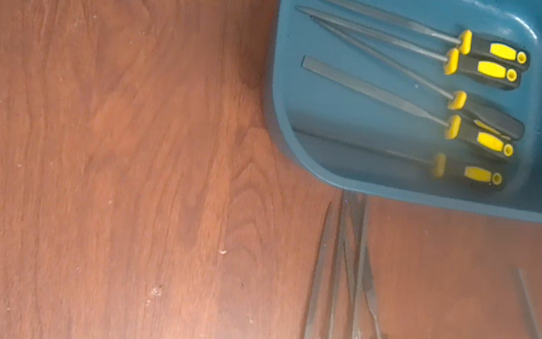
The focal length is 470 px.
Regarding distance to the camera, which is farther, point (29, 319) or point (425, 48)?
point (425, 48)

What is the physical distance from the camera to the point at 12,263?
27.0cm

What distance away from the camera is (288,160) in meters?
0.312

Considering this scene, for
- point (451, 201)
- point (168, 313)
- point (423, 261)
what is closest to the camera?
point (451, 201)

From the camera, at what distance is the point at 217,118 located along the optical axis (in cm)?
30.0

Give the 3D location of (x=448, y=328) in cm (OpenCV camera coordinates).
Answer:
(13.6, 11.4, 34.1)

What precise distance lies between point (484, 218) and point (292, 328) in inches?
6.68

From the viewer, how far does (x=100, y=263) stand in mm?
281

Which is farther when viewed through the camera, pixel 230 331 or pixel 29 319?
pixel 230 331

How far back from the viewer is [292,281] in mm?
311

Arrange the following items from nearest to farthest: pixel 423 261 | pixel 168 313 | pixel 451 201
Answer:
pixel 451 201
pixel 168 313
pixel 423 261

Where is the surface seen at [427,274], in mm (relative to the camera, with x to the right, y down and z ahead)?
(118, 74, 337)

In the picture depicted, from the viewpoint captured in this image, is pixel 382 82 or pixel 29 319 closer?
pixel 29 319

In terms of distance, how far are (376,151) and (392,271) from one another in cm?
8.2

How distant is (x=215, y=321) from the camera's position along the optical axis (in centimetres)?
29.7

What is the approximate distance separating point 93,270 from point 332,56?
0.646 ft

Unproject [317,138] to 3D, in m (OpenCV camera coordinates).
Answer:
(0.033, -0.019, 0.314)

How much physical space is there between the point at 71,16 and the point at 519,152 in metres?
0.325

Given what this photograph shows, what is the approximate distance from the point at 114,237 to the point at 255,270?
0.088 metres

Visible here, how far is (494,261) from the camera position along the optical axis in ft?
1.156

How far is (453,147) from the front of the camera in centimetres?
34.0

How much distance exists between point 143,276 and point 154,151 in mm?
71

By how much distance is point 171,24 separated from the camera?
294 millimetres
